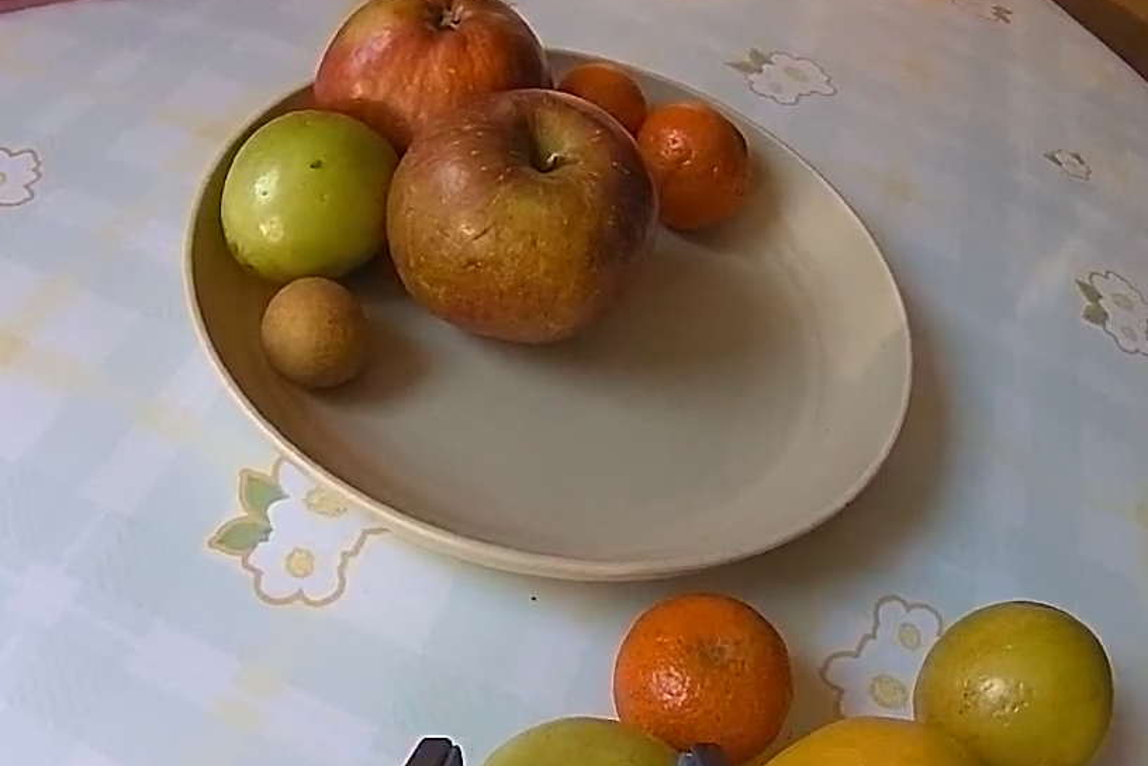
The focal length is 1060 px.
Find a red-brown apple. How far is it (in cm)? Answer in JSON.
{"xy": [518, 202], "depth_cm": 22.9}
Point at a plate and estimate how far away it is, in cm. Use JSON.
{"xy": [706, 424], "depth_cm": 27.8}
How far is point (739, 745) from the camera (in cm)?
20.7
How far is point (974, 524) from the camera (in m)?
0.287
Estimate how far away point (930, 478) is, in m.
0.293
